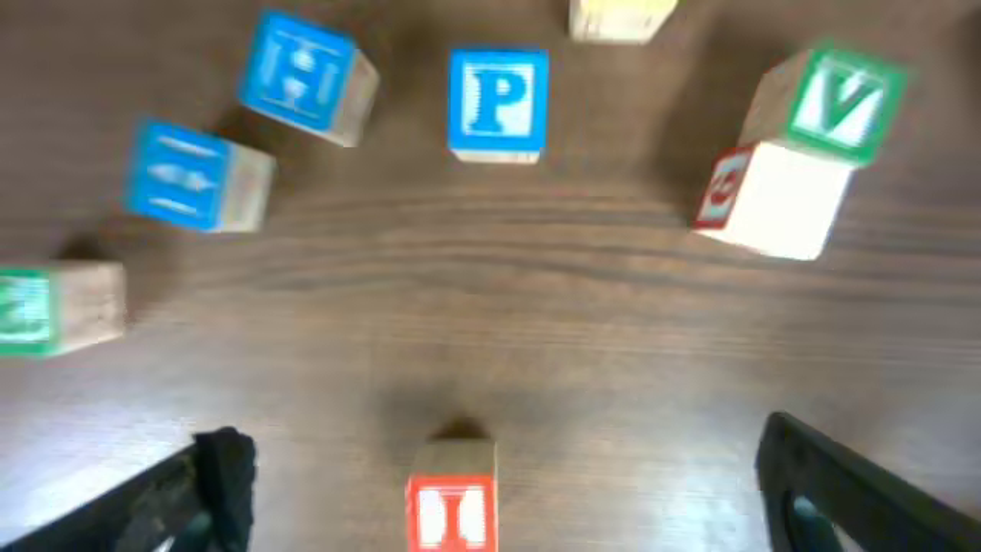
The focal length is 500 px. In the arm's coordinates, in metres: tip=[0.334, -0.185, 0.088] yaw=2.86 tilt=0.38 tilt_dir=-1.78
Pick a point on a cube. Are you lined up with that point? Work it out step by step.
Cube: at (203, 177)
Where the gripper would land: (496, 344)
Offset right in the picture ≈ -0.096 m
Offset up in the picture ≈ 0.061 m
Picture right, in the arm's axes = (cos(yaw), sin(yaw)) = (cos(2.86), sin(2.86)) = (-0.961, 0.278)
Picture up, in the arm's axes = (-sin(yaw), cos(yaw)) = (-0.278, -0.961)
Move = offset right × picture right + offset up × picture up = -0.096 × (-0.961, 0.278) + 0.061 × (-0.278, -0.961) = (0.075, -0.085) m
Goal = tip + move = (0.334, -0.185) + (0.075, -0.085) = (0.409, -0.270) m
Distance to move = √(0.075² + (-0.085)²) = 0.113 m
Lined up (within 0.02 m)? 0.113 ≥ 0.02, so no
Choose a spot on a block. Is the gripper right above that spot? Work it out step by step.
Block: at (311, 77)
Where the gripper would land: (496, 344)
Offset right in the picture ≈ -0.059 m
Offset up in the picture ≈ 0.092 m
Picture right, in the arm's axes = (cos(yaw), sin(yaw)) = (cos(2.86), sin(2.86)) = (-0.961, 0.278)
Picture up, in the arm's axes = (-sin(yaw), cos(yaw)) = (-0.278, -0.961)
Move = offset right × picture right + offset up × picture up = -0.059 × (-0.961, 0.278) + 0.092 × (-0.278, -0.961) = (0.031, -0.105) m
Goal = tip + move = (0.334, -0.185) + (0.031, -0.105) = (0.365, -0.290) m
Distance to move = √(0.031² + (-0.105)²) = 0.109 m
Lined up (within 0.02 m)? 0.109 ≥ 0.02, so no
